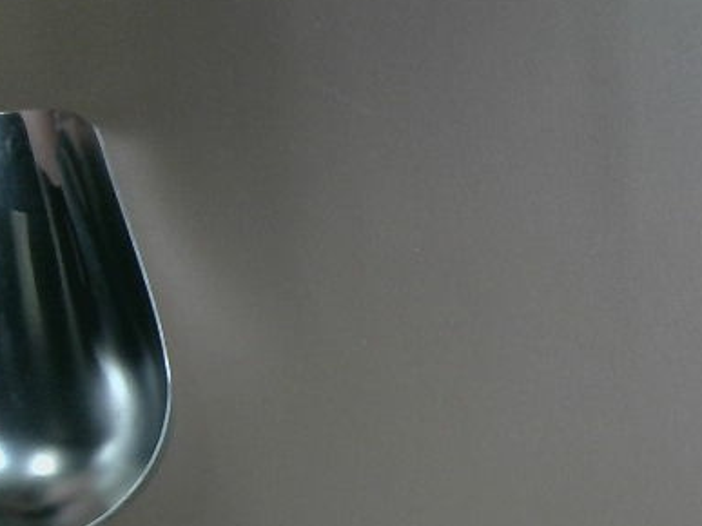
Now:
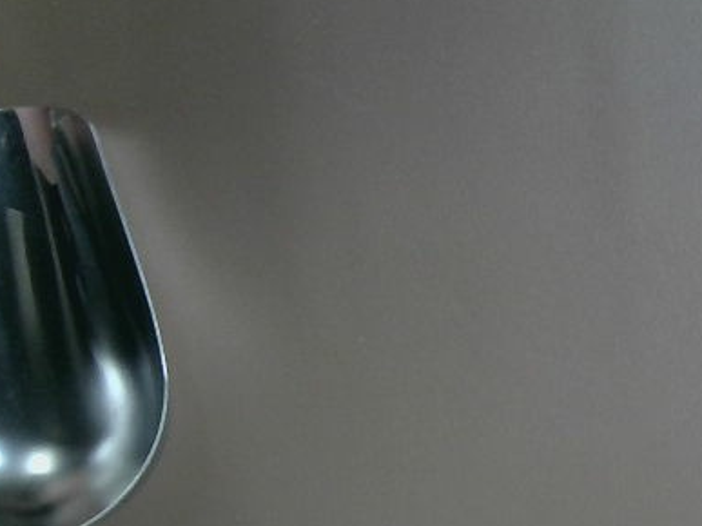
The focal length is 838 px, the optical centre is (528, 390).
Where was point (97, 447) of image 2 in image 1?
[100, 448]
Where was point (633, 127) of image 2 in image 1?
[635, 131]
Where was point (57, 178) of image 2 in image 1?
[61, 180]
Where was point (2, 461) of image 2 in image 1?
[6, 463]
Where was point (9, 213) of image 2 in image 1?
[14, 215]
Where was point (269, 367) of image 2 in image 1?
[271, 369]
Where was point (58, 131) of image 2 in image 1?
[63, 134]
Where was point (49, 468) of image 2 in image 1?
[53, 470]
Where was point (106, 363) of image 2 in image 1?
[109, 365]
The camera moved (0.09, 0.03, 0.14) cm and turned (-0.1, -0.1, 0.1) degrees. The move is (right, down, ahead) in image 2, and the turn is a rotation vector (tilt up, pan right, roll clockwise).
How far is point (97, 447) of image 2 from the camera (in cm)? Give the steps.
Same point in image 1: (100, 448)
Lens distortion: small
Without the rotation = (100, 448) rotated by (0.1, 0.1, -0.1) degrees = (102, 447)
Disparity in x = 102 - 97 = 5 px, too small to triangulate
Depth by eye ≈ 27.6 cm
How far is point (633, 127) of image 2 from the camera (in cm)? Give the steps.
Same point in image 1: (635, 131)
Lens distortion: small
Without the rotation = (635, 131) rotated by (0.1, 0.1, -0.1) degrees = (636, 129)
Disparity in x = 636 - 633 = 3 px, too small to triangulate
Depth by eye ≈ 31.0 cm
